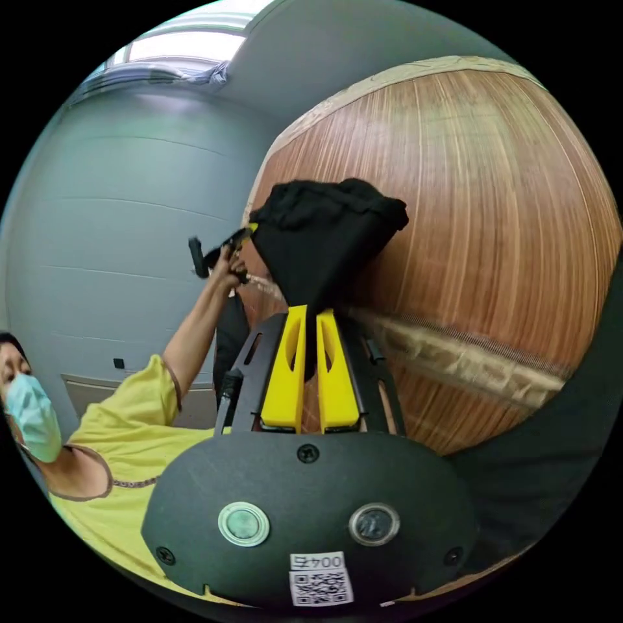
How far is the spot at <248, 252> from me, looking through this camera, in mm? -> Around 690mm.
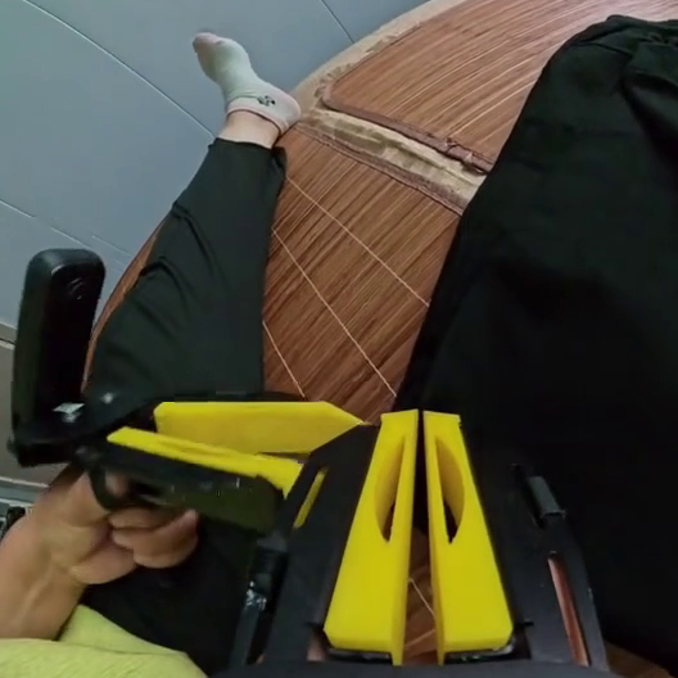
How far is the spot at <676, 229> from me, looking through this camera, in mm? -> Around 160mm.
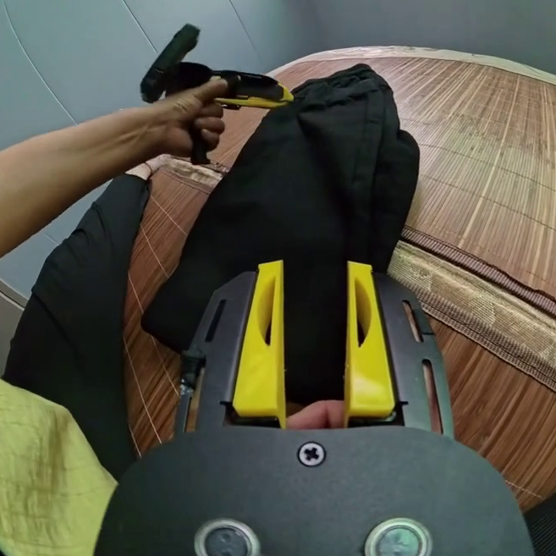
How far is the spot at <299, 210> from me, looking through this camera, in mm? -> Around 233mm.
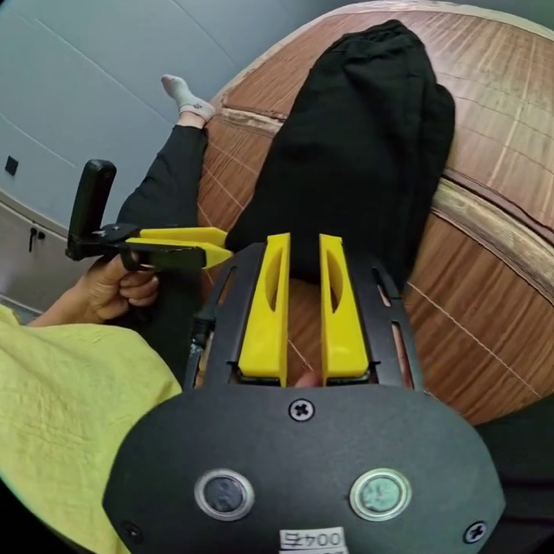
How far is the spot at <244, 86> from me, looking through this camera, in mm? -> Around 534mm.
